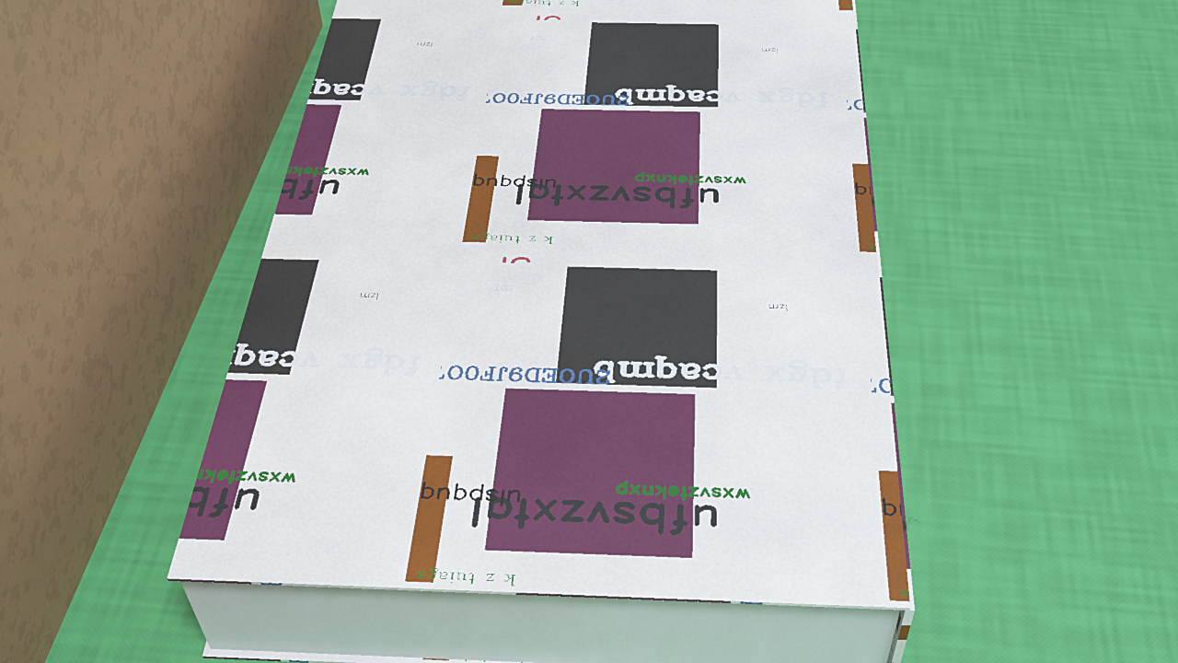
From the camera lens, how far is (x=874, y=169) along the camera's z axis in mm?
459

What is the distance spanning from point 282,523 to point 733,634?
10.6 centimetres

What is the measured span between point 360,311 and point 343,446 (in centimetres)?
4.3

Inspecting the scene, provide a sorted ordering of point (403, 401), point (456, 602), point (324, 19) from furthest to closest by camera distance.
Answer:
1. point (324, 19)
2. point (403, 401)
3. point (456, 602)

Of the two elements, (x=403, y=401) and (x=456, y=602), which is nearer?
(x=456, y=602)

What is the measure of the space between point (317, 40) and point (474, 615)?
0.255m

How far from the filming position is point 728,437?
1.134 ft

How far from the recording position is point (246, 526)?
13.09 inches

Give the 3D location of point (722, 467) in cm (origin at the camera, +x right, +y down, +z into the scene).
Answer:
(3.1, 3.2, 34.0)

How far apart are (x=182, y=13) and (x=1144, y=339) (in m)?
0.282

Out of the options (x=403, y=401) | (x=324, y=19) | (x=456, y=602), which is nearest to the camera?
(x=456, y=602)

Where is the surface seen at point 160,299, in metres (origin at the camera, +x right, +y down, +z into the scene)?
(-0.118, -0.009, 0.399)

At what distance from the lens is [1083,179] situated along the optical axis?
1.488ft

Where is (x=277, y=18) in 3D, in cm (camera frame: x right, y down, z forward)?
(-10.1, -10.1, 47.0)

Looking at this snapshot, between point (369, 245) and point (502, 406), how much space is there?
0.068m

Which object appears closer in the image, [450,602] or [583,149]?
[450,602]

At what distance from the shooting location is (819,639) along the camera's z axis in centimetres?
33.0

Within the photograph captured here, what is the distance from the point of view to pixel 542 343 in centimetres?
36.7

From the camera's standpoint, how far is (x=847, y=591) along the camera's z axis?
0.317 metres

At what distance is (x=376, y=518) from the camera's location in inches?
13.11

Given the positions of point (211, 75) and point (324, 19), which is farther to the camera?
point (324, 19)

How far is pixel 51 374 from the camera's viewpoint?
0.341 m
